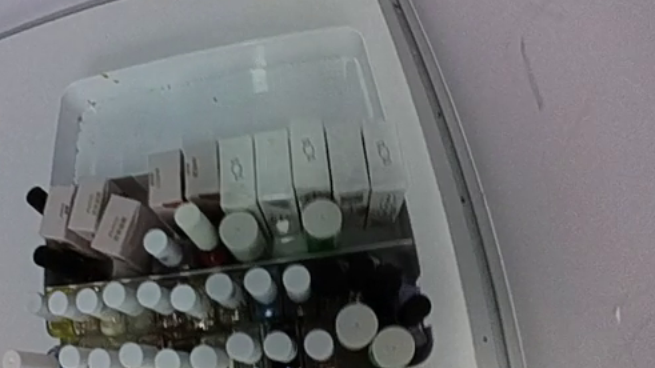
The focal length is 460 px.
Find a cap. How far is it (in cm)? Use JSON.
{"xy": [358, 324], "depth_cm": 23.9}
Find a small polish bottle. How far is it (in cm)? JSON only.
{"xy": [259, 284], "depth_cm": 25.5}
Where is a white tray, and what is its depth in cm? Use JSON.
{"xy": [132, 112], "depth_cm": 39.1}
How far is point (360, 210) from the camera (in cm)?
27.4
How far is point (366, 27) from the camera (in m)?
0.394
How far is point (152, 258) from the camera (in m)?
0.298
